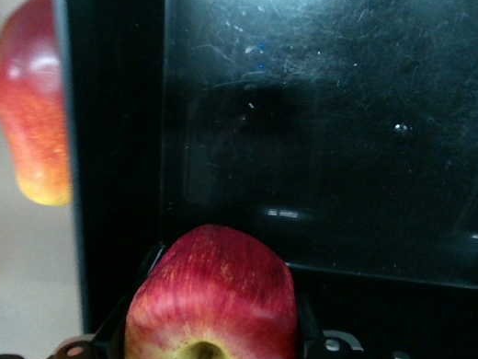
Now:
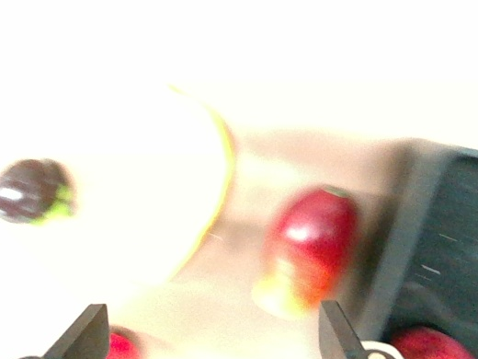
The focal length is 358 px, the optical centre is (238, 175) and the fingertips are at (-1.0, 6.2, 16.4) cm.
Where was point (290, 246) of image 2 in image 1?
[8, 89]
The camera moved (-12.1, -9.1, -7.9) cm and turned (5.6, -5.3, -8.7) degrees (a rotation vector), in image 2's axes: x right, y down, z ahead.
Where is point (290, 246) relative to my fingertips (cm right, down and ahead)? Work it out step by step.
Match in image 1: (8, 89)
Lens distortion: small
Without the rotation = (8, 89) rotated by (-5.6, 5.3, 8.7) degrees = (68, 100)
Parallax in x = 68 − 290 = -222 px
Pixels from centre = 68 − 238 = -170 px
Depth = (focal length × move right − pixels from centre × move ahead) ÷ parallax = (358 × (-12.1) − (-170) × (-7.9)) ÷ (-222) = (-4331.8 − 1343) ÷ (-222) = -5674.8 ÷ (-222) = 25.6 cm
Right of the camera = (x − centre x) × depth ÷ focal length = (290 − 238) × 25.6 ÷ 358 = 3.7 cm
Down from the camera = (y − centre y) × depth ÷ focal length = (246 − 175) × 25.6 ÷ 358 = 5.1 cm
From the fingertips = (right, down, depth) − fingertips = (3.7, 5.1, 25.6) − (-1.0, 6.2, 16.4) = (4.7, -1.1, 9.2) cm
Between the fingers? no
